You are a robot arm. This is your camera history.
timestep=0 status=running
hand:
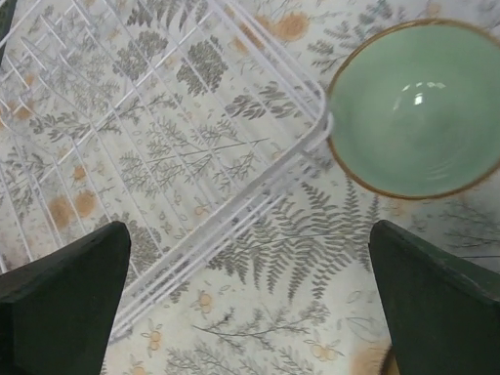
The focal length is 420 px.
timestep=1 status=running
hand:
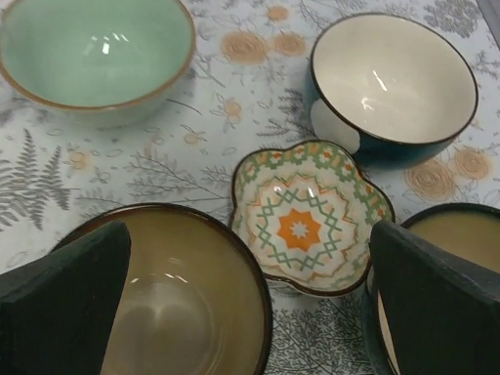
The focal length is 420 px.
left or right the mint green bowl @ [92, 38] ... left
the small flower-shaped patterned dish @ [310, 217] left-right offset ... 0.040 metres right
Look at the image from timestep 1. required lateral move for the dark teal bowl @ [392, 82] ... right
